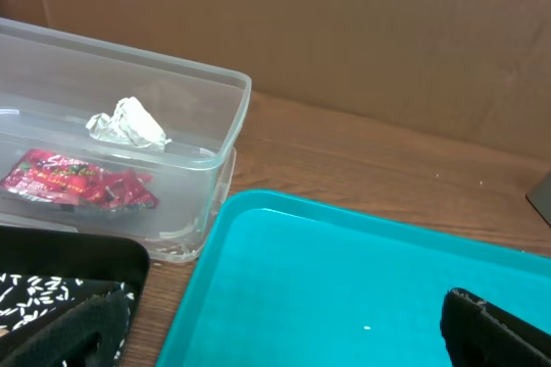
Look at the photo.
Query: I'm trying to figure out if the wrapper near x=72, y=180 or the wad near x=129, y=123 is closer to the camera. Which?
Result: The wrapper.
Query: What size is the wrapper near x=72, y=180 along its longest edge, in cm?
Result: 11.0 cm.
